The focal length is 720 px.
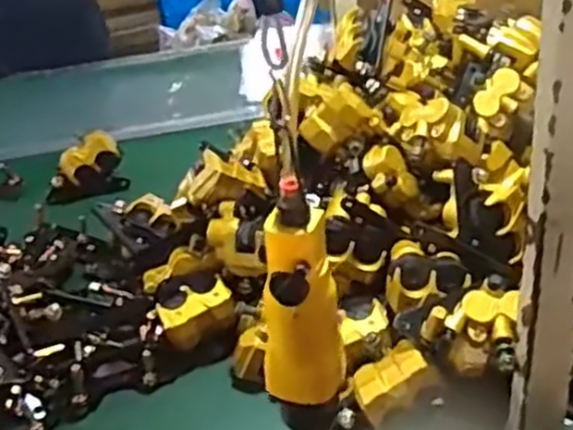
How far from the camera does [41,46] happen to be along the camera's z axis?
60.54 inches

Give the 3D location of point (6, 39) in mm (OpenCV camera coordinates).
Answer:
(-565, -355, 1464)

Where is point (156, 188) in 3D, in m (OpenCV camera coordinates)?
(-0.188, -0.040, 1.061)

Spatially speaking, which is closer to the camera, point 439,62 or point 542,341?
point 542,341

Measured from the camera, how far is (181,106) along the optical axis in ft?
4.842

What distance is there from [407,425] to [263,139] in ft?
1.128

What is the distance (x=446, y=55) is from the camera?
2.756ft

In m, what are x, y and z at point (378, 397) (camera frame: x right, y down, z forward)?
(0.077, 0.151, 0.616)

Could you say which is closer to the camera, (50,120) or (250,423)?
(250,423)

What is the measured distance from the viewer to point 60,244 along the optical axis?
2.872 ft

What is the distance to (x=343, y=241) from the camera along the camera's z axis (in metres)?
0.732

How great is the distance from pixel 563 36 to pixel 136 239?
0.562m

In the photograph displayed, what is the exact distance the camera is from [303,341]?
0.462 meters

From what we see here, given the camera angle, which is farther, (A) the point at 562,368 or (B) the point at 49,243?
(B) the point at 49,243

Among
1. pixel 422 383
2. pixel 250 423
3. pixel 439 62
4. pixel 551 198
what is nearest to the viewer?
pixel 551 198

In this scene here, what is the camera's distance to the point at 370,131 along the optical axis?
30.03 inches

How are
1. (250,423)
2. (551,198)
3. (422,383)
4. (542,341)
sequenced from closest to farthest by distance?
(551,198), (542,341), (422,383), (250,423)

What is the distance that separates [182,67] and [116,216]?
646 millimetres

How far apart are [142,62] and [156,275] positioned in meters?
0.735

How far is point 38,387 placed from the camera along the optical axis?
72.9 cm

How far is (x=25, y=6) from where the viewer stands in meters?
1.430

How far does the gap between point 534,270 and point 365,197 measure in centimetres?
24.4
